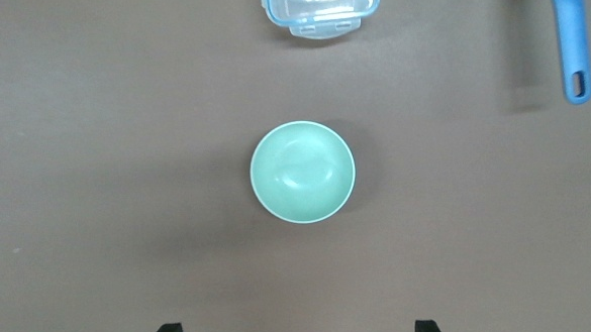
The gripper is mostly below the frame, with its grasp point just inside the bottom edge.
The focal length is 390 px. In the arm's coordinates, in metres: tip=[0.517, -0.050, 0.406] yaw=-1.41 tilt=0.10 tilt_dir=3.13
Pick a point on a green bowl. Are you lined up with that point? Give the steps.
Green bowl: at (301, 163)
Going straight down, the gripper lands at: (320, 169)
Gap right in the picture: about -0.026 m
Gap up in the picture: about 0.008 m
Picture right, in the arm's axes = (cos(yaw), sin(yaw)) = (cos(-1.41), sin(-1.41)) = (0.160, -0.987)
Picture up, in the arm's axes = (-sin(yaw), cos(yaw)) = (0.987, 0.160)
Move = gap right * picture right + gap up * picture up = -0.026 * (0.160, -0.987) + 0.008 * (0.987, 0.160) = (0.004, 0.027) m
New position = tip + move = (0.517, -0.050) + (0.004, 0.027) = (0.521, -0.023) m
Distance to move = sqrt(0.004^2 + 0.027^2) = 0.027 m
Lined up (within 0.02 m)? 0.027 >= 0.02, so no
